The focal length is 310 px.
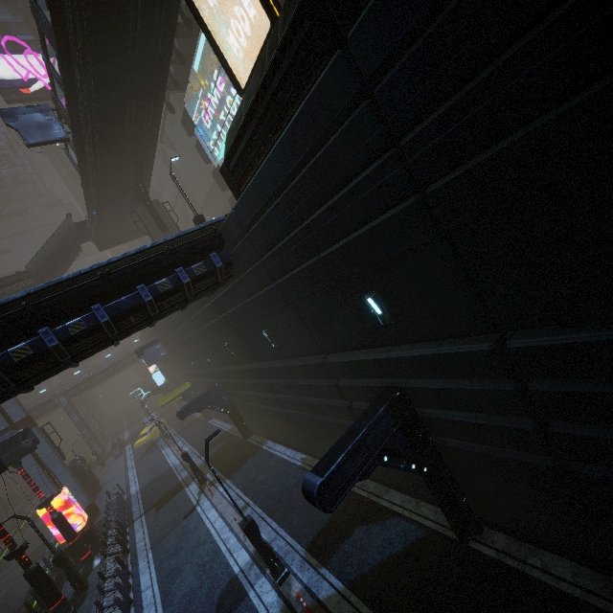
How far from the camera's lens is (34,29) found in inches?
2274

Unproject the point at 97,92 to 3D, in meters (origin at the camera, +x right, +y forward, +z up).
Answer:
(-11.60, 16.98, 11.86)

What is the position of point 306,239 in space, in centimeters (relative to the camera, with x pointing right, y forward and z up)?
(1, 818, 178)

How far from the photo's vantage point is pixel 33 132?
64.2ft

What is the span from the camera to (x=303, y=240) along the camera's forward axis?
8.31m

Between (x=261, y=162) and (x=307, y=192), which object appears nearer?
(x=307, y=192)

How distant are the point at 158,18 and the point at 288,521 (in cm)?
2443

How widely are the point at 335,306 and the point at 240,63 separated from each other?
2050cm

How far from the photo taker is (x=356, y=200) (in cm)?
644

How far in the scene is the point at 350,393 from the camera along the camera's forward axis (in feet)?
34.3

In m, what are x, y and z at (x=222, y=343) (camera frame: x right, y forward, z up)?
(-5.12, 18.73, -2.25)

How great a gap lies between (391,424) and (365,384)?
1.89 m

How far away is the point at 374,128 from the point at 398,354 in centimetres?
515

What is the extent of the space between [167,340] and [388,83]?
3084cm

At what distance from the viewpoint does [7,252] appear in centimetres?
7788

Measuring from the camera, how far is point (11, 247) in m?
78.3

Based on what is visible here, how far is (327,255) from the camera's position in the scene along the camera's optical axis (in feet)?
26.0

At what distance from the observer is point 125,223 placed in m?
33.6

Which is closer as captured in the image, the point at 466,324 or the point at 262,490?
the point at 466,324

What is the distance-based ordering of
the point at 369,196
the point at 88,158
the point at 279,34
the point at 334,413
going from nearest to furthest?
the point at 369,196 < the point at 279,34 < the point at 334,413 < the point at 88,158

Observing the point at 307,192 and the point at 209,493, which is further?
the point at 209,493

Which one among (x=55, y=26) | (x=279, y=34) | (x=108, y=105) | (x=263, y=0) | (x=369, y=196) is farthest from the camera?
(x=108, y=105)

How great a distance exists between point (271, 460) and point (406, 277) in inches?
641
